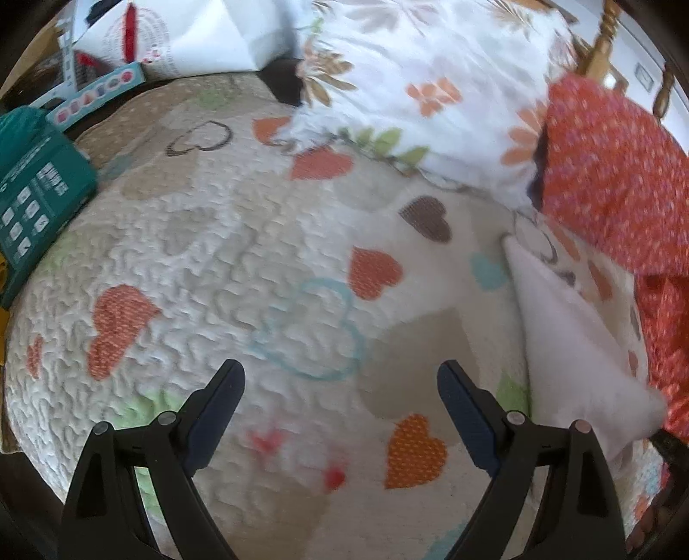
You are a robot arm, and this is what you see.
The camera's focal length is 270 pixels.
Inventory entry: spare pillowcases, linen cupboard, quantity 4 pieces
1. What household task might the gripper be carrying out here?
Possibly tidying a bed
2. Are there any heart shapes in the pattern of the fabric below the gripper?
Yes, there are several
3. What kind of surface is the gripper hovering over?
It is over a pale quilted cover, apparently on a bed.
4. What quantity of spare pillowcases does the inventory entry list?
4 pieces
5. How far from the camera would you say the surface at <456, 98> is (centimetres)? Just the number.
27.3
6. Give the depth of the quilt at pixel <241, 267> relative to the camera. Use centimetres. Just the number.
23.0
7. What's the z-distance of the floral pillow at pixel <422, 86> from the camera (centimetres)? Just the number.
28.0
